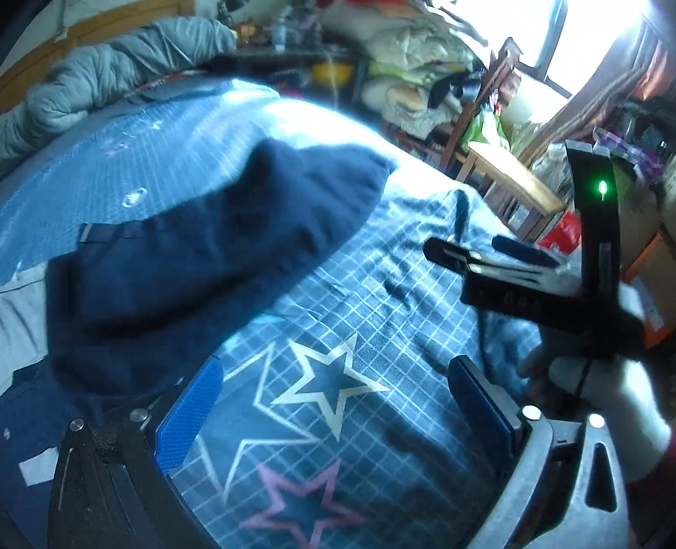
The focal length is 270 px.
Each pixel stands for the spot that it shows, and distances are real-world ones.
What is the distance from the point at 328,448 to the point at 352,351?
0.072m

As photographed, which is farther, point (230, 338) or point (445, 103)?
point (445, 103)

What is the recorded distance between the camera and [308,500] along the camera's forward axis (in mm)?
123

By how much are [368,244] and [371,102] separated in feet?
4.137

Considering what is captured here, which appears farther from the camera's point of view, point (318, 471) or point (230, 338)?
point (230, 338)

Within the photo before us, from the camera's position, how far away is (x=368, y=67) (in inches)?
40.44

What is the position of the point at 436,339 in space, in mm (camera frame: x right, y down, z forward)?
(80, 52, 205)

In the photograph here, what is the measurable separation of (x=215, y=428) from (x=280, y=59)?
1316 millimetres

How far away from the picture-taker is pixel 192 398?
7.8cm

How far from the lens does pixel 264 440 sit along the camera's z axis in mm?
144

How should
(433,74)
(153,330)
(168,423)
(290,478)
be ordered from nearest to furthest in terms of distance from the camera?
(168,423)
(290,478)
(153,330)
(433,74)

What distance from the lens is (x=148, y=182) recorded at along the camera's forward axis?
0.947 feet

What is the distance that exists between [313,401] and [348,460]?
48 mm

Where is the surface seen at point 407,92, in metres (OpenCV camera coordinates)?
(0.309, -0.821, 0.972)

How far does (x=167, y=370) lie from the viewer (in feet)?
0.510

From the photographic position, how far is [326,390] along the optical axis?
17.0 centimetres

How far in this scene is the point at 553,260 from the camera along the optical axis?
0.442 ft
